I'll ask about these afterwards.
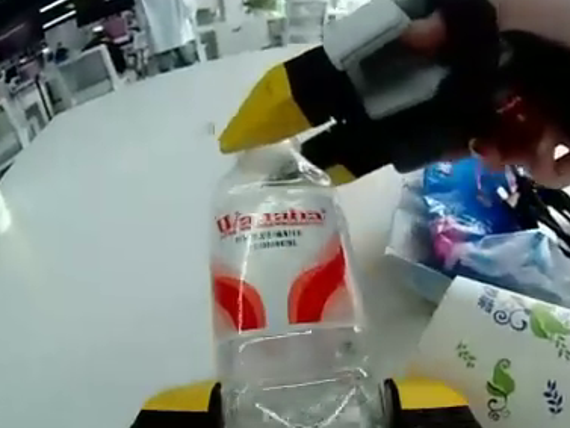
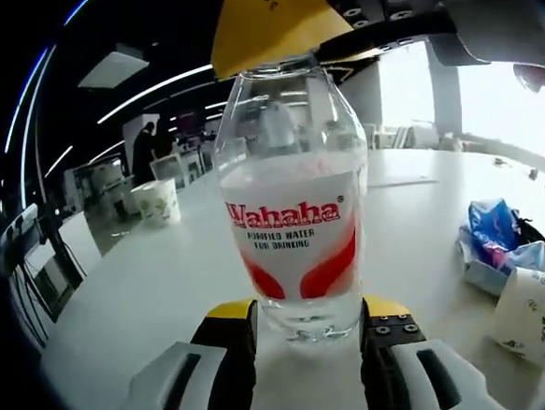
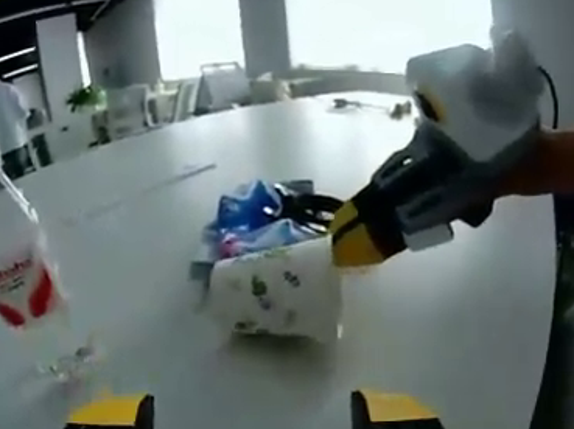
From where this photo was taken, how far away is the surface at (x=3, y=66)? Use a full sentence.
Judging by eye, the surface at (x=3, y=66) is 3456 millimeters from the camera.
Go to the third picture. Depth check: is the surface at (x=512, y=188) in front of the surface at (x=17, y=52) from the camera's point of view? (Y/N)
Y
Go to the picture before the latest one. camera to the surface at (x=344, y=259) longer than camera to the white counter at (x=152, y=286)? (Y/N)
N
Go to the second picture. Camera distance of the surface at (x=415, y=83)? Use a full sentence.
The surface at (x=415, y=83) lies at roughly 2258 millimeters from the camera.
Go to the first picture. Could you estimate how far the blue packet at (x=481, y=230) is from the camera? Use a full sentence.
Along the camera's viewing axis, the blue packet at (x=481, y=230) is 159 millimeters out.
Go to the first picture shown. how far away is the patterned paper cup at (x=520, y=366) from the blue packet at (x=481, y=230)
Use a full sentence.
The estimated distance from the patterned paper cup at (x=520, y=366) to the blue packet at (x=481, y=230) is 98 millimeters.
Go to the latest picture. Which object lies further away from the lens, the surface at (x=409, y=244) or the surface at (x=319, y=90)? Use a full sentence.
Of the surface at (x=409, y=244) and the surface at (x=319, y=90), the camera is farther from the surface at (x=319, y=90).
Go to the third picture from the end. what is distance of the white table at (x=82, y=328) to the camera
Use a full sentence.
The white table at (x=82, y=328) is at a depth of 175 millimeters.
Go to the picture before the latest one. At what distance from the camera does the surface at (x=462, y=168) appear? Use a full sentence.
The camera depth at the surface at (x=462, y=168) is 446 millimeters.
